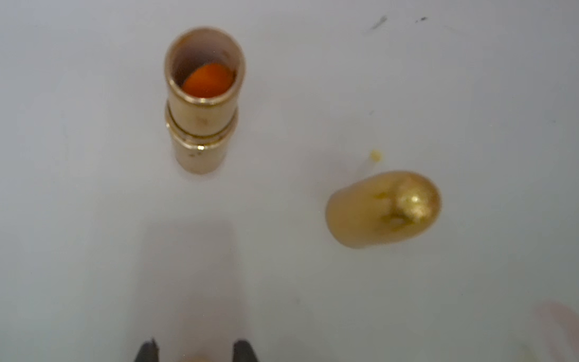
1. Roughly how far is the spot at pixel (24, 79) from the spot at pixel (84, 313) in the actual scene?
It comes to 3.3 inches.
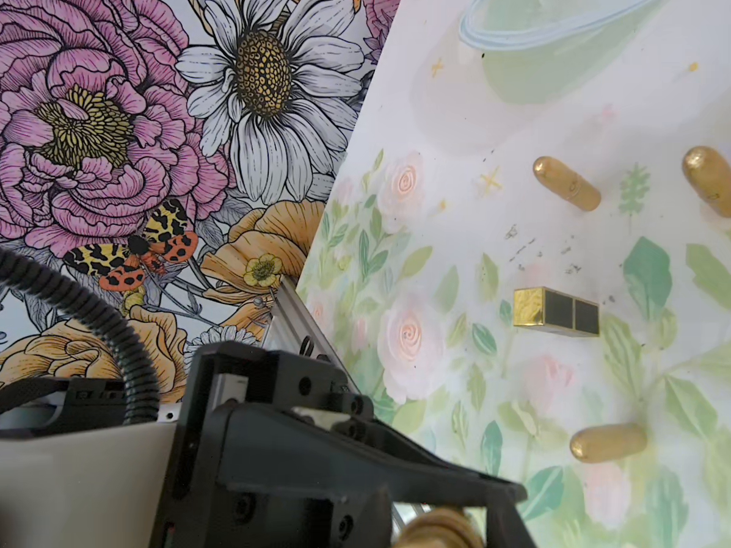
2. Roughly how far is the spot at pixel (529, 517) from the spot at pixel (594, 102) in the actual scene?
It comes to 12.3 inches.
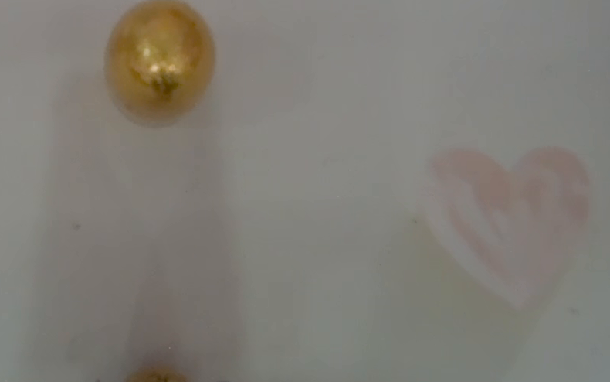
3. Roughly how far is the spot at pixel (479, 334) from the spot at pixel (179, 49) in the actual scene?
It comes to 3.7 inches.
